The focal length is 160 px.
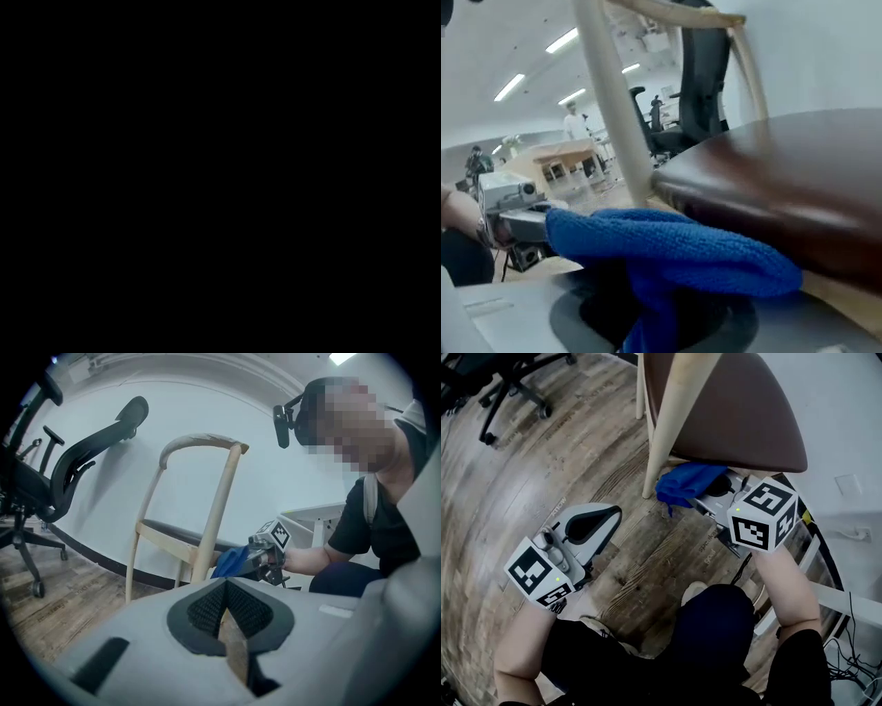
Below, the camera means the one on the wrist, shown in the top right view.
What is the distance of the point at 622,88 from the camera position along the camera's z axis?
115mm

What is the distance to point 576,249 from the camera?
0.207ft

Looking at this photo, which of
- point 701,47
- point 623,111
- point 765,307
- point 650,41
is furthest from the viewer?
point 650,41

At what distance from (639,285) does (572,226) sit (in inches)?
1.77

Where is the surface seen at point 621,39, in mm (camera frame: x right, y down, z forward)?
(-995, -3484, 3213)

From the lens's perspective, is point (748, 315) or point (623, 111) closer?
point (748, 315)

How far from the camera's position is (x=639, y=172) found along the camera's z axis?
0.13m

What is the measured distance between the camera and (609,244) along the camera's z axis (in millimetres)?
64

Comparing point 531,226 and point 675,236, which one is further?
point 531,226

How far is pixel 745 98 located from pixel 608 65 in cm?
109.4

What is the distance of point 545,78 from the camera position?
3.73 m

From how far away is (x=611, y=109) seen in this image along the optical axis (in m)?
0.12

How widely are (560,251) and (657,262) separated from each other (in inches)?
1.84

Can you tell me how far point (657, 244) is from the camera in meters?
0.06

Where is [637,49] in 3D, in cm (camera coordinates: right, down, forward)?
(-66.5, -368.6, 386.0)

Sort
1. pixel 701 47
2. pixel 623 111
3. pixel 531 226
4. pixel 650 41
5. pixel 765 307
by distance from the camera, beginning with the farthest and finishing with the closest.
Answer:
1. pixel 650 41
2. pixel 701 47
3. pixel 531 226
4. pixel 623 111
5. pixel 765 307

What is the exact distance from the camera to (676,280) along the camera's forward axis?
64 millimetres

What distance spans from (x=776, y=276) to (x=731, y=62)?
4.114ft

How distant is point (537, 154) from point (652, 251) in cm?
187.9

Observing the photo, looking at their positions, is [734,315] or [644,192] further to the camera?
[644,192]

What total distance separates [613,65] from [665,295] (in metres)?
0.16

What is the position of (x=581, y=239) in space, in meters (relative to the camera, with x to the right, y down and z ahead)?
(-0.036, 0.029, 0.063)

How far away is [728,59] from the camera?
0.85m
